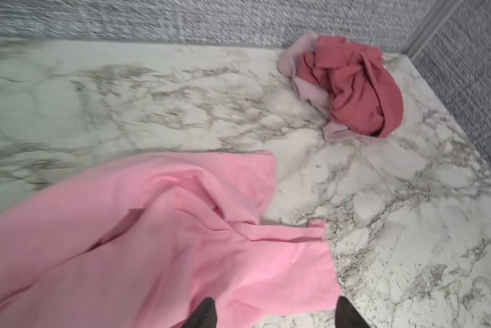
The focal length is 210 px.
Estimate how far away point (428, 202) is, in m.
0.382
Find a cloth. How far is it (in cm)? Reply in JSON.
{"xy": [336, 71], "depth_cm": 33.3}
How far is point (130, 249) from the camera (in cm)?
18.9
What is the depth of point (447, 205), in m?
0.393
